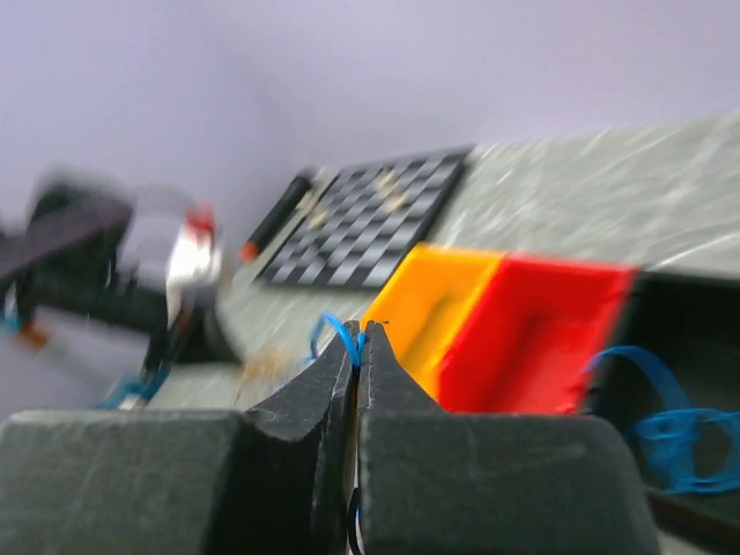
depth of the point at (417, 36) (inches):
27.5
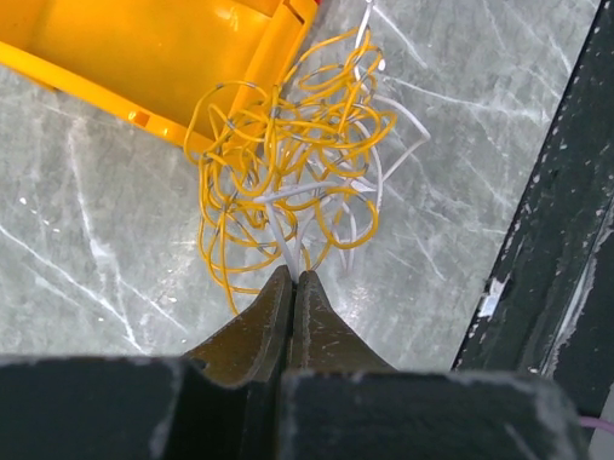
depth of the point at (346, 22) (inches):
13.1
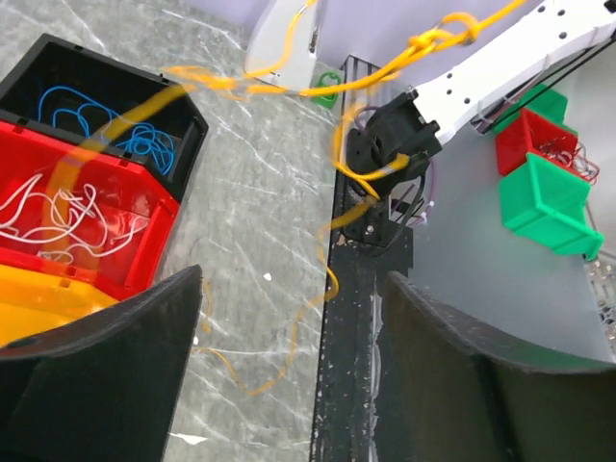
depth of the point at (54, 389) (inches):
2.5
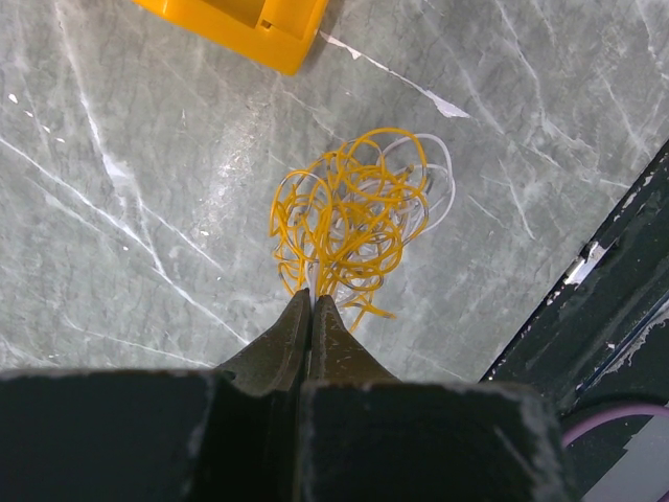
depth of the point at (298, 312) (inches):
4.7
